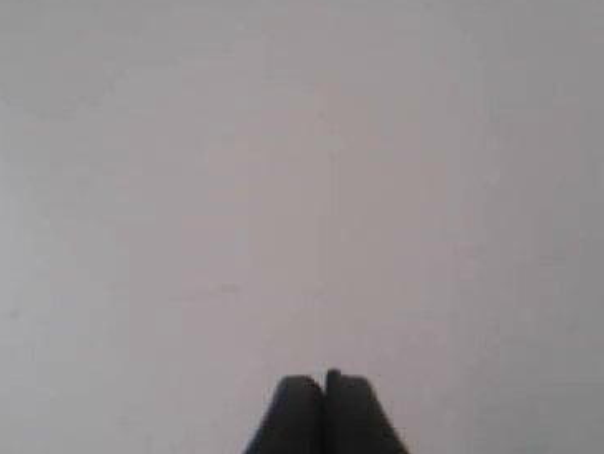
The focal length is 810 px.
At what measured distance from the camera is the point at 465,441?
23.8 cm

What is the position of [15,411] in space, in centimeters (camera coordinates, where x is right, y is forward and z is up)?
(-9.0, 26.0, -5.8)

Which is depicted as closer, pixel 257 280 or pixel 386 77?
pixel 257 280

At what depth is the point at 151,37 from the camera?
38.7cm

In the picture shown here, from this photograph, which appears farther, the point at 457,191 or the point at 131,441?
the point at 457,191

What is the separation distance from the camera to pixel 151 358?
0.270 meters

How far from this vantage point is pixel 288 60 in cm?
36.9

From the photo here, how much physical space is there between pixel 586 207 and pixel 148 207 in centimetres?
16.6

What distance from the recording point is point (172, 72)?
369mm

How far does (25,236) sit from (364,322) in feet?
0.450

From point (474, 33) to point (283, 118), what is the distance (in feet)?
0.320

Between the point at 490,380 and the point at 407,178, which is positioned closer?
the point at 490,380

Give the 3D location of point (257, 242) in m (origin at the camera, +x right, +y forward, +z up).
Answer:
(-0.017, 0.303, -0.006)

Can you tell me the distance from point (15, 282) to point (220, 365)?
0.088m

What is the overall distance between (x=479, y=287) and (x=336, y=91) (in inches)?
4.59

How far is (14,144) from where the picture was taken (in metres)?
0.346

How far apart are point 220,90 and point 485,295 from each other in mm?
154

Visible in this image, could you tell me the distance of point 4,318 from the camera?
0.945ft

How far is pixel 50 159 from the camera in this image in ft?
1.124

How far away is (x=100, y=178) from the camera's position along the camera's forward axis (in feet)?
1.099

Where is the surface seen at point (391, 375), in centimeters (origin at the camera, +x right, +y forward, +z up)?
(2.8, 25.7, -4.7)
